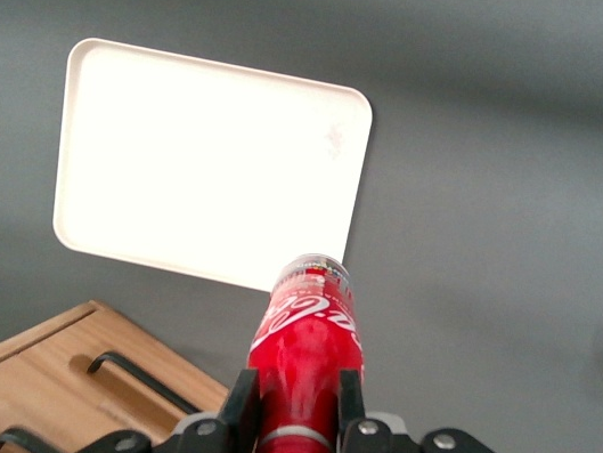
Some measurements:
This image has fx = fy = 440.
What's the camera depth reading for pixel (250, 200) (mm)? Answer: 565
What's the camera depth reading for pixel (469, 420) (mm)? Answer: 576
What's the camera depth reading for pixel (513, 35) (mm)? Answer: 511
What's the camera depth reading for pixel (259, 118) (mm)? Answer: 550
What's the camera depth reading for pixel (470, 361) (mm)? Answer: 565
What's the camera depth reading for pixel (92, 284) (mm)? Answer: 601
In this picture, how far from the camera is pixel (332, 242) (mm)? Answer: 560
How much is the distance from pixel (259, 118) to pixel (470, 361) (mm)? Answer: 416
